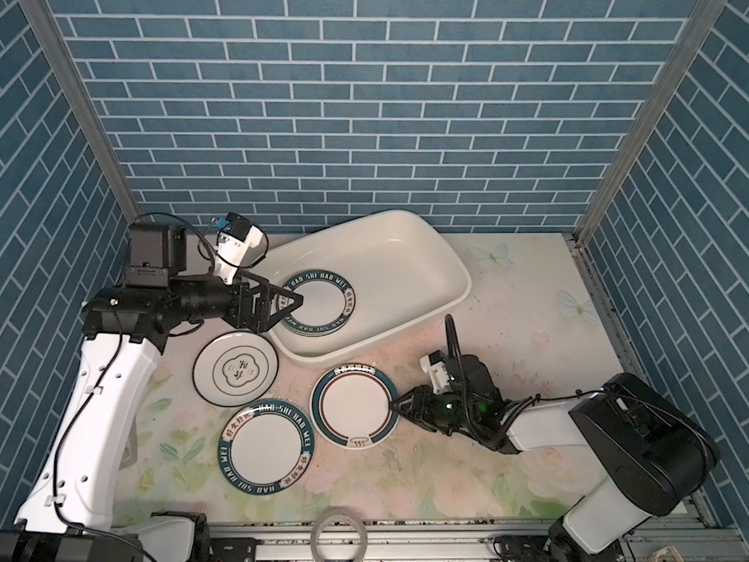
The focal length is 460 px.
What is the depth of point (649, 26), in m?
0.864
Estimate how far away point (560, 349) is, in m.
1.030
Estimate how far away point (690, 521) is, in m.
0.828
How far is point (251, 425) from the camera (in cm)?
90.2
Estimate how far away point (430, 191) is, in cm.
116.4
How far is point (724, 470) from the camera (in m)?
0.812
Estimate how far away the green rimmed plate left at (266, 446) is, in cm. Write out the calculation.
Edge pixels: (232, 412), (299, 479)
True size ≈ 18.0 cm
Size in the image = √((299 − 232)² + (479 − 412)²) = 95 px
Distance = focal length × true size / size in the image = 460 × 18.0 / 95 = 87.2 cm
